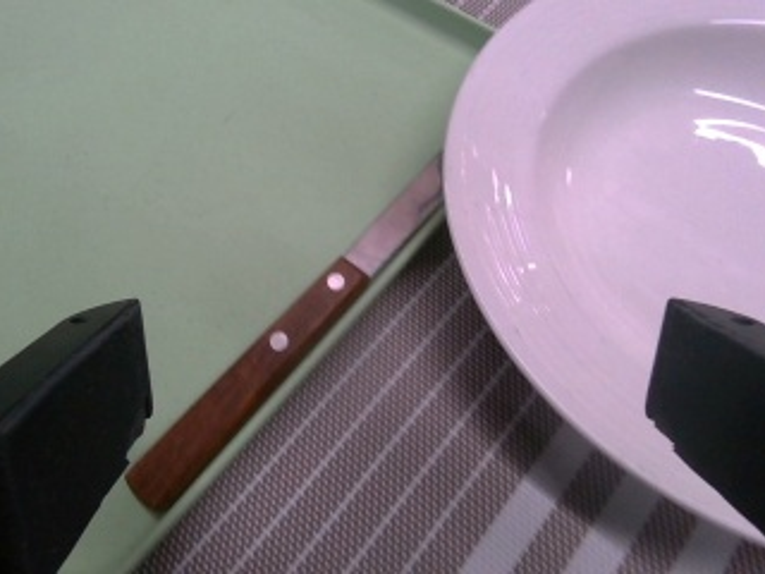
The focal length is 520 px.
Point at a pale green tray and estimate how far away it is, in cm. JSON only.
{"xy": [108, 151], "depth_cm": 21.8}
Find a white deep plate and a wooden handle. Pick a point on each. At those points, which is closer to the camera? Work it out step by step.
White deep plate: pixel (649, 156), depth ≈ 19.6 cm
Wooden handle: pixel (199, 436), depth ≈ 16.0 cm
Comparison: 16.0 < 19.6
Closer: wooden handle
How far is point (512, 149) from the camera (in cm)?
17.3
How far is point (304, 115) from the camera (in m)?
0.22
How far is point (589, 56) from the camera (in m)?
0.19
